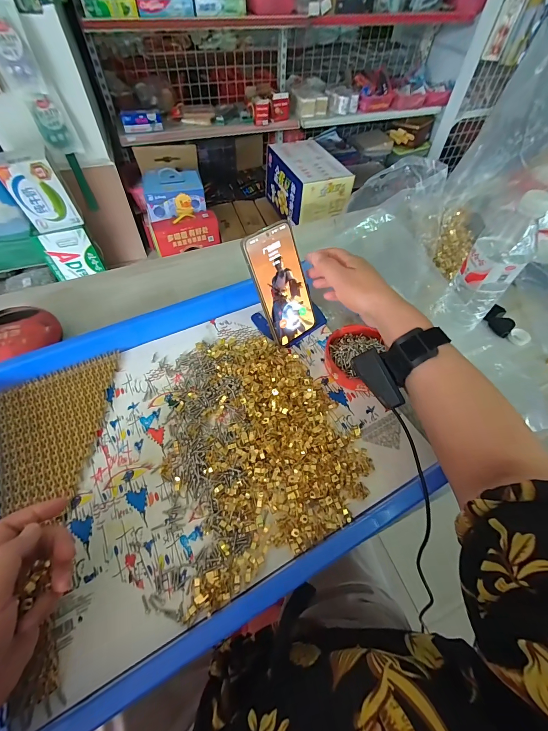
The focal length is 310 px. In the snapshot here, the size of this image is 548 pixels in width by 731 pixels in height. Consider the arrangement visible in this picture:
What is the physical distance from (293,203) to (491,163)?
108.7 cm

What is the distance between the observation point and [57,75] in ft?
3.699

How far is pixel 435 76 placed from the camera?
1.898 m

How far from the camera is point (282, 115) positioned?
161.4cm

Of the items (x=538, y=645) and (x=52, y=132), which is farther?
(x=52, y=132)

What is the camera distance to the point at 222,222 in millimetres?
1611

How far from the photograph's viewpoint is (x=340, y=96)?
5.446 ft

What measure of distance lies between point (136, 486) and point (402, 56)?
2670 millimetres

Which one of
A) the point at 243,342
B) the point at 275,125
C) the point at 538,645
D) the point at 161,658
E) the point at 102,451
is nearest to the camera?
the point at 538,645

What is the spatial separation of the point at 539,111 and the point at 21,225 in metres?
1.837

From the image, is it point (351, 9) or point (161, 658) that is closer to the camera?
point (161, 658)

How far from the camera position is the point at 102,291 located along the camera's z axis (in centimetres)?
58.5

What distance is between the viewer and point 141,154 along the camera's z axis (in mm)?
1406

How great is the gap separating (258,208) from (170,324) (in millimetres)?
1448

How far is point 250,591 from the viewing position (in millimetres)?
284

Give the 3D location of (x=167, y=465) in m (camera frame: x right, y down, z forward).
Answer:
(-0.122, 0.114, 0.352)

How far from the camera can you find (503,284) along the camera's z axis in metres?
0.429

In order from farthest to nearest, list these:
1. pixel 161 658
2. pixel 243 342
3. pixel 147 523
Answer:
pixel 243 342 → pixel 147 523 → pixel 161 658

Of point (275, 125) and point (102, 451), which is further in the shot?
point (275, 125)

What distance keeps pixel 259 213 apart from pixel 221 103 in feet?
2.095

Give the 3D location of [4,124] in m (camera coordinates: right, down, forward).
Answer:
(-1.013, -0.903, 1.157)

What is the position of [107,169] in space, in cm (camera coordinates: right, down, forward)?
(-77.3, -90.9, 143.2)

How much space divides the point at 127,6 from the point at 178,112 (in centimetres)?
39.3
